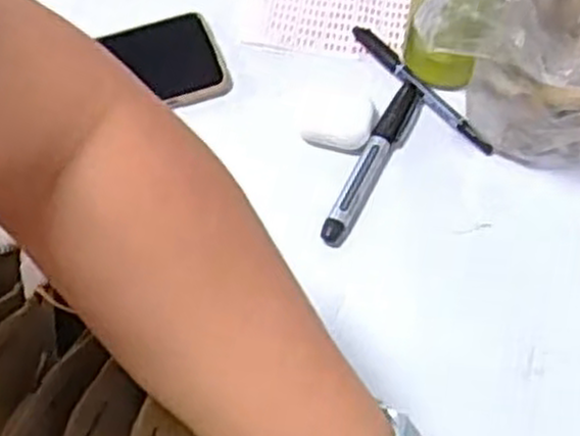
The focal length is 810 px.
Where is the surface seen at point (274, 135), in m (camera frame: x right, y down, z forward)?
(-0.011, -0.060, 0.583)

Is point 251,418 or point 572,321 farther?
point 572,321

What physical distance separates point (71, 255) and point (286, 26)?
1.315 feet

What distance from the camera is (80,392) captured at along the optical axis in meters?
0.356

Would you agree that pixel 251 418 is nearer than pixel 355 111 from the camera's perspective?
Yes

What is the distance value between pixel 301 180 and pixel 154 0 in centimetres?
30.5

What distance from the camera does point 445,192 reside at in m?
0.566

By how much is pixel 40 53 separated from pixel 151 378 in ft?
0.438

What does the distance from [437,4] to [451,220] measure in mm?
157

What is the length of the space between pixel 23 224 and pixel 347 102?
0.319m

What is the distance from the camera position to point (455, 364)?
51.8cm

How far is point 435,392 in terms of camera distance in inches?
20.18

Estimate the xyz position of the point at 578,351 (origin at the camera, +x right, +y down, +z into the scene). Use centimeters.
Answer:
(18.3, 8.5, 51.7)

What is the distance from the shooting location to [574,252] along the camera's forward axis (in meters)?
0.545

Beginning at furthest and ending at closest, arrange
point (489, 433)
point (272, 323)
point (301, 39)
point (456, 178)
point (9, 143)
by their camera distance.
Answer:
point (301, 39) → point (456, 178) → point (489, 433) → point (272, 323) → point (9, 143)

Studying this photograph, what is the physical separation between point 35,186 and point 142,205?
37mm

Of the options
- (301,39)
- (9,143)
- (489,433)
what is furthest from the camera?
(301,39)

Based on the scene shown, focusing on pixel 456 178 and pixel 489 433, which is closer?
pixel 489 433

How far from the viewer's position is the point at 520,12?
47.9 centimetres

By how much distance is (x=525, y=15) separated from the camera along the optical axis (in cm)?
48.0

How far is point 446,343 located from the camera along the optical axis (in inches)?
20.61

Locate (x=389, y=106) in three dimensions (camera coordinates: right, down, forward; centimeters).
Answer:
(7.4, -8.2, 59.2)

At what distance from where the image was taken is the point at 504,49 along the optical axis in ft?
1.591
